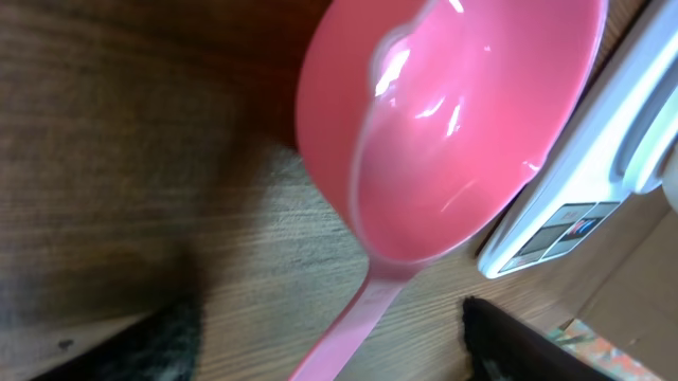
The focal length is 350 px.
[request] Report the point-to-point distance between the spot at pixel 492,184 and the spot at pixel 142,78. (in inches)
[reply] Approx. 3.6 in
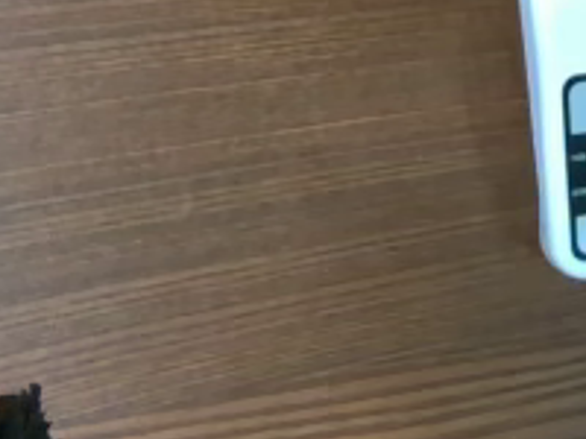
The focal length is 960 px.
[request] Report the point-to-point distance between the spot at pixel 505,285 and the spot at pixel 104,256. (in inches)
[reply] Approx. 4.5 in
